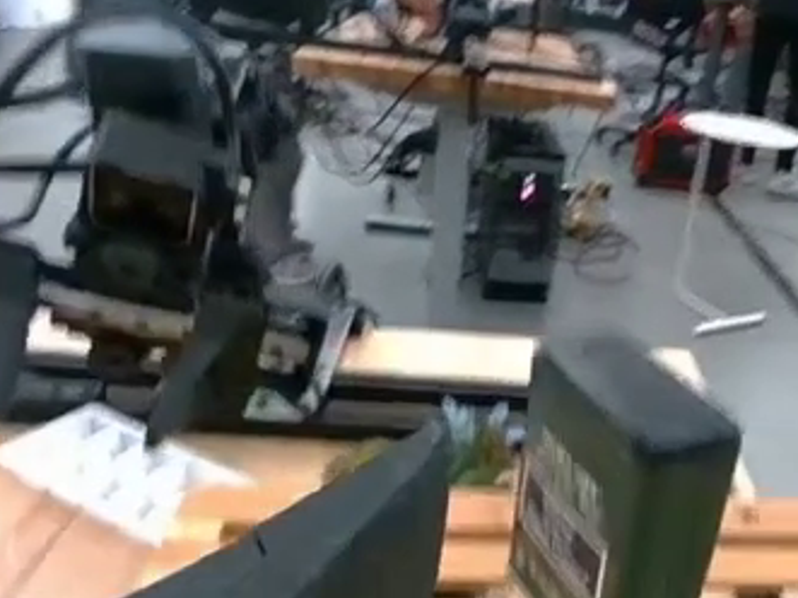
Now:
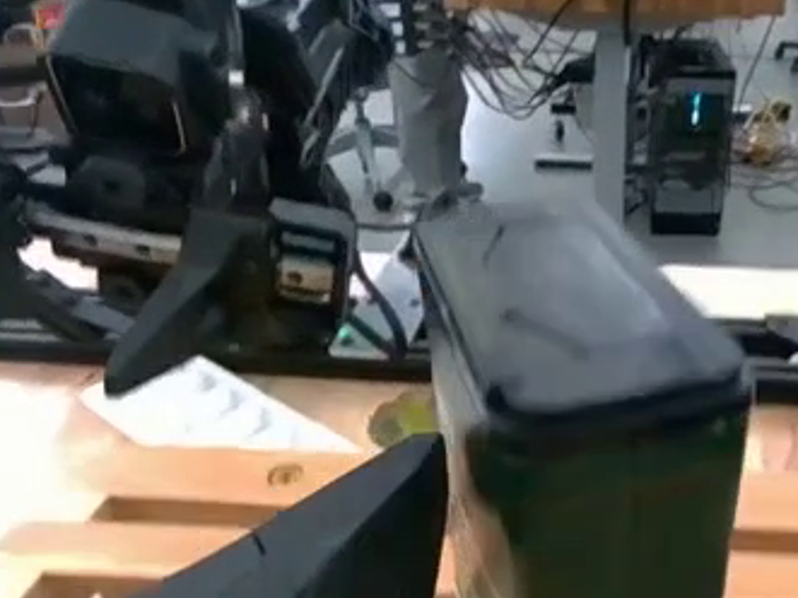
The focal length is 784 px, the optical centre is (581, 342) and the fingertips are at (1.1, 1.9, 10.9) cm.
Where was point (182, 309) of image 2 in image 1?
[196, 378]
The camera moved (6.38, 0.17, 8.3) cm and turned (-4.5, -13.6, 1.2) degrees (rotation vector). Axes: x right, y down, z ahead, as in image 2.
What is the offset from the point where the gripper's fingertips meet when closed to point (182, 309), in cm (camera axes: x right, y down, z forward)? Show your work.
In image 1: (196, 378)
Lens distortion: small
With the camera's turn undone = (196, 378) rotated by (4.5, 13.6, -1.2) degrees = (407, 321)
Parallax in x = 407 - 182 = 225 px
Pixels from centre = 407 - 581 = -174 px
Depth = (focal length * move right - pixels from centre * move ahead) / parallax = (784 * 6.38 - (-174) * 8.3) / 225 = (5001.92 - (-1444.2)) / 225 = 6446.12 / 225 = 28.6 cm
Right of the camera = (x - centre x) * depth / focal length = (182 - 581) * 28.6 / 784 = -14.6 cm
Down from the camera = (y - centre y) * depth / focal length = (309 - 342) * 28.6 / 784 = -1.2 cm
Offset = (right, down, depth) - fingertips = (-14.6, -1.2, 28.6) - (1.1, 1.9, 10.9) = (-15.7, -3.1, 17.7) cm
Would the fingertips close on that exact spot? no
